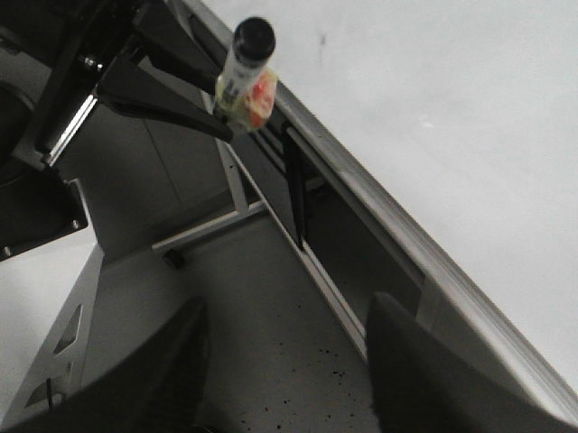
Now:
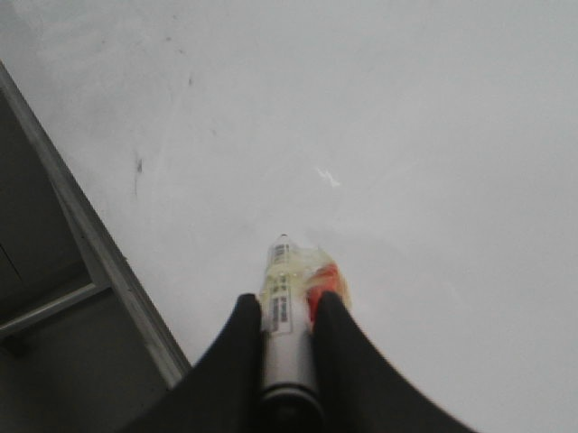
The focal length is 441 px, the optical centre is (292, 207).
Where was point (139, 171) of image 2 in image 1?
[323, 44]
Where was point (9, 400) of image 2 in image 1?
[172, 300]
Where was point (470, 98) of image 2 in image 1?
out of view
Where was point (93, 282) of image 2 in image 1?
[236, 209]
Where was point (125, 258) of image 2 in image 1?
[315, 114]
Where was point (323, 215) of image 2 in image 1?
[509, 38]
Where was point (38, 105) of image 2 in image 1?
[230, 12]
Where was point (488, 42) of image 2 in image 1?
out of view
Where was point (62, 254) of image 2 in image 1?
[214, 183]
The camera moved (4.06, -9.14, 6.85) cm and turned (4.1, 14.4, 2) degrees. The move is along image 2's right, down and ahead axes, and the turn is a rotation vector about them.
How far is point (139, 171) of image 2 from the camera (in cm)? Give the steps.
In image 1: (323, 44)
Lens distortion: small
With the camera's turn undone = (323, 44) rotated by (-4.1, -14.4, -2) degrees = (207, 78)
Shift in y = 78 - 171 = -93 px
Pixels from centre = 78 - 207 = -129 px
Depth = (focal length × move down - pixels from centre × move ahead) / shift = (441 × (-9.14) - (-129) × 6.85) / (-93) = (-4030.74 - (-883.65)) / (-93) = -3147.09 / (-93) = 33.8 cm
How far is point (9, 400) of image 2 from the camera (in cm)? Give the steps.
In image 1: (172, 300)
Lens distortion: small
With the camera's turn undone = (172, 300) rotated by (-4.1, -14.4, -2) degrees = (42, 353)
Shift in y = 353 - 400 = -47 px
Pixels from centre = 353 - 207 = 146 px
Depth = (focal length × move down - pixels from centre × move ahead) / shift = (441 × (-9.14) - 146 × 6.85) / (-47) = (-4030.74 - 1000.1) / (-47) = -5030.84 / (-47) = 107.0 cm
